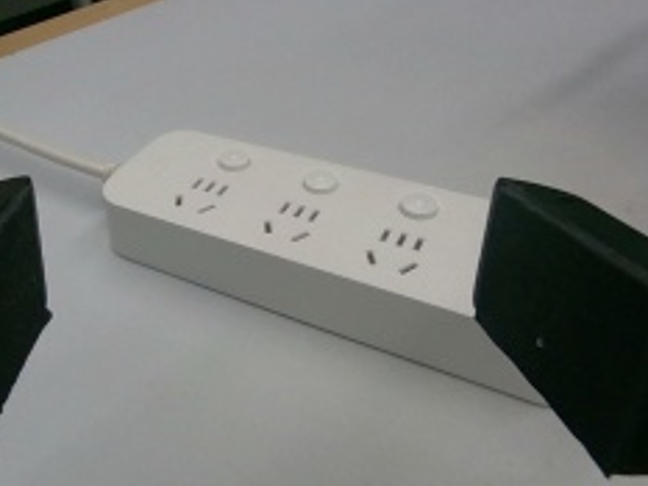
Going by depth from the camera, is the spot at pixel x=321, y=473 the nearer one relative to the strip @ x=298, y=248? Return a boolean.
True
Let me know the depth of the spot at pixel x=418, y=195.
It's 26.1 cm away.
Say the depth of the spot at pixel x=62, y=104.
The camera is 38.3 cm from the spot at pixel x=62, y=104.
At what distance from the camera does the spot at pixel x=407, y=451 appear?
20.5 cm or so.
What's the range from the camera to the spot at pixel x=585, y=440?
Maybe 9.1 cm.
What distance is the spot at pixel x=340, y=159 from the camera at?
Looks like 34.0 cm.
